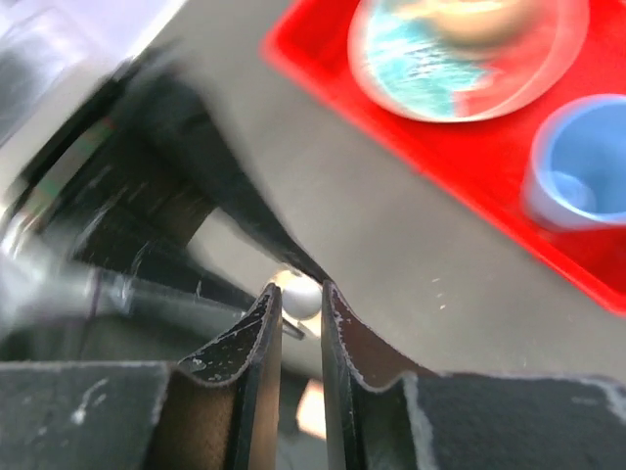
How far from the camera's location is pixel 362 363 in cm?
7.5

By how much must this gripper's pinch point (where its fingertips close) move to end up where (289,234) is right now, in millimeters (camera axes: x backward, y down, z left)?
(-27, -22, 7)

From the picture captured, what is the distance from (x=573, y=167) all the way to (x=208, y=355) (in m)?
0.40

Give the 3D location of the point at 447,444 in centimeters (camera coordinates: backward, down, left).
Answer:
(-3.0, 1.6, -1.1)

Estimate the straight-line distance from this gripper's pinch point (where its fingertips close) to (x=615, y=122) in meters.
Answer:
0.28

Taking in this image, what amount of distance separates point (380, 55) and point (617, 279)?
0.33 m

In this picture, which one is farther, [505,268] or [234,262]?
[234,262]

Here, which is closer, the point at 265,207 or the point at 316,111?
the point at 265,207

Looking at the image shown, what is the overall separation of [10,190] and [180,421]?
110mm

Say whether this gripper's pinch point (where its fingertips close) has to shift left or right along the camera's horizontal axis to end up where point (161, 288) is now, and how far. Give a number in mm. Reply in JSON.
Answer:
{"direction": "left", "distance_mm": 53}

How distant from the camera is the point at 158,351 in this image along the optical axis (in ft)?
1.45

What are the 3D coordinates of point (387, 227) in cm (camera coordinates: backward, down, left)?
(-43.1, -1.2, -8.4)

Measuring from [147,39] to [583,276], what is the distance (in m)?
0.66

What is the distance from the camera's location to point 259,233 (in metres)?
0.17

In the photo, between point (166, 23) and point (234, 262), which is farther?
point (166, 23)

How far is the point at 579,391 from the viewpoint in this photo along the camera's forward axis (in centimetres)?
3.3

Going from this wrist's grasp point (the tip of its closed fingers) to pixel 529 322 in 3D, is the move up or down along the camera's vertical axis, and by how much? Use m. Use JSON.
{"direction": "down", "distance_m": 0.062}

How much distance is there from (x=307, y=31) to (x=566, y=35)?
0.28m

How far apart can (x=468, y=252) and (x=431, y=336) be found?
0.314 ft

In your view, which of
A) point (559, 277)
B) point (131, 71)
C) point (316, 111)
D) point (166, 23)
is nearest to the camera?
point (131, 71)

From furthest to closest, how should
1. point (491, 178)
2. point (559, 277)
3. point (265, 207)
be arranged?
point (491, 178) > point (559, 277) > point (265, 207)

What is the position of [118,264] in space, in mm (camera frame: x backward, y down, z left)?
(-126, 9, 64)

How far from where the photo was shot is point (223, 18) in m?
0.55

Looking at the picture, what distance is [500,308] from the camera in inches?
15.06

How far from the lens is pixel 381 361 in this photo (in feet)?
0.25

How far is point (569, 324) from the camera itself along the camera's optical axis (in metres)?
0.36

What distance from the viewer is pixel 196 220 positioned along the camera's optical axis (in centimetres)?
19.5
